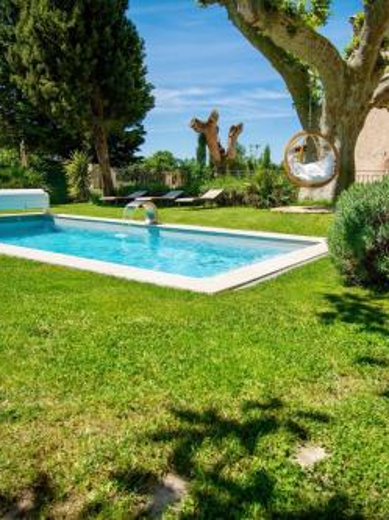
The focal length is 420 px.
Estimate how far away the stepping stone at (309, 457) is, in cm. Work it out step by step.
Opposite edges: (293, 455), (330, 455)
True size ≈ 20.6 cm
Size in pixels = 330 - 293 = 37 px
Depth = focal length × true size / size in pixels = 420 × 20.6 / 37 = 233.8 cm
